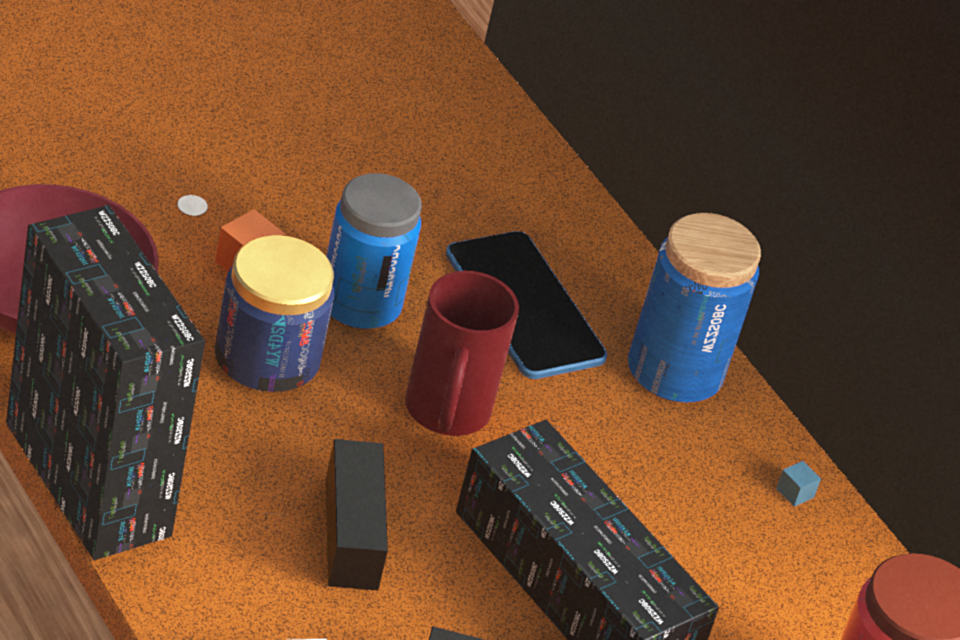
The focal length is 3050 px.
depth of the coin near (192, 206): 2.44 m
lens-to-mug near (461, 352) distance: 2.24 m
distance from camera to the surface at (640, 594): 2.13 m
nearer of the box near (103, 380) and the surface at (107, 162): The box near (103, 380)
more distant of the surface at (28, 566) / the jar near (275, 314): The surface at (28, 566)
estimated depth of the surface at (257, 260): 2.27 m
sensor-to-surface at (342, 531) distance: 2.16 m
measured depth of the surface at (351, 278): 2.34 m
